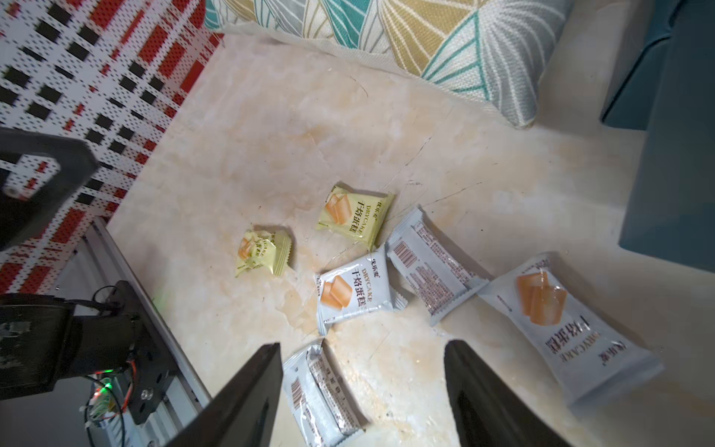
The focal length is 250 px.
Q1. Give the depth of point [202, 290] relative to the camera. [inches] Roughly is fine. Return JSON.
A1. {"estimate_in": 13}

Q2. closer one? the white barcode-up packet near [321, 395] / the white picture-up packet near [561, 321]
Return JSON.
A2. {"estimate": "white picture-up packet"}

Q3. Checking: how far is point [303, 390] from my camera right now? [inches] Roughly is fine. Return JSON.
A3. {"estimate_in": 8}

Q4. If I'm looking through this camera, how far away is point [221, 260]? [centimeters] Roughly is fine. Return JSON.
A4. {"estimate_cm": 33}

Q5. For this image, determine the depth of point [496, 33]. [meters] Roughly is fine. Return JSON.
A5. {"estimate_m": 0.14}

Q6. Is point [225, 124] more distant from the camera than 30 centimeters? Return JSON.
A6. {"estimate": true}

